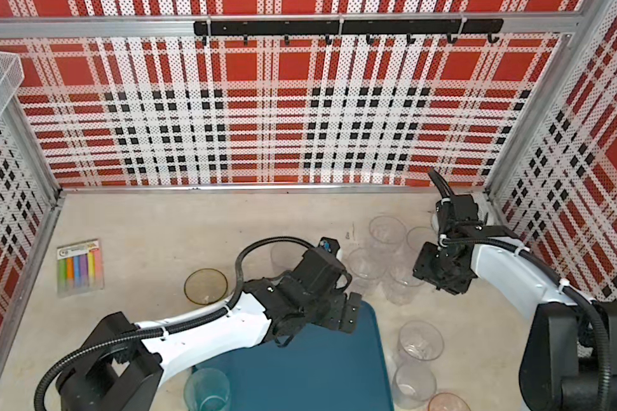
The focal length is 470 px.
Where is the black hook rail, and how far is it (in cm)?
(209, 32), 90.0 cm
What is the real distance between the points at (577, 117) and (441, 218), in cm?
44.2
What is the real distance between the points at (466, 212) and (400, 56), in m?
0.412
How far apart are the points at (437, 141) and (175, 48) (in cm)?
67.9
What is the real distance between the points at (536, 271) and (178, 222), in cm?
78.5
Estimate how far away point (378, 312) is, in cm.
98.6
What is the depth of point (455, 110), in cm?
110.4
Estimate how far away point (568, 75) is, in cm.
97.2
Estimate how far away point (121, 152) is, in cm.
120.3
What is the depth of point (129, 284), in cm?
104.8
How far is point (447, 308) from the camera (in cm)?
100.6
